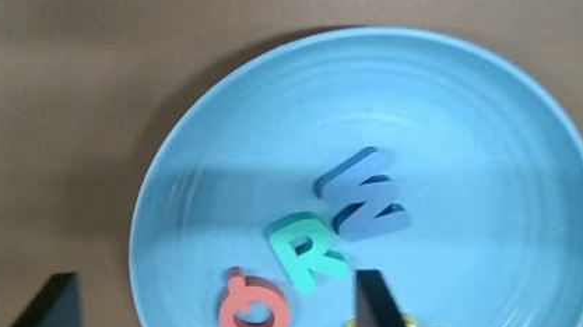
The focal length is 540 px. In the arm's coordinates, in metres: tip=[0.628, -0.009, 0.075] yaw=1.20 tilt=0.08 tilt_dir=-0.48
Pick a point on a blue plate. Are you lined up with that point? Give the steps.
Blue plate: at (497, 260)
Where the gripper would land: (228, 191)
Gap right in the image ≈ 0.121 m
Gap up in the image ≈ -0.036 m
Image right, in the arm's axes = (cos(yaw), sin(yaw)) = (cos(1.20), sin(1.20)) = (0.362, 0.932)
Image up, in the arm's axes = (-sin(yaw), cos(yaw)) = (-0.932, 0.362)
Move = gap right * image right + gap up * image up = 0.121 * (0.362, 0.932) + (-0.036) * (-0.932, 0.362) = (0.077, 0.100) m
New position = tip + move = (0.628, -0.009) + (0.077, 0.100) = (0.705, 0.091) m
Distance to move = sqrt(0.077^2 + 0.100^2) = 0.126 m
Lined up (within 0.02 m)? 0.126 >= 0.02, so no
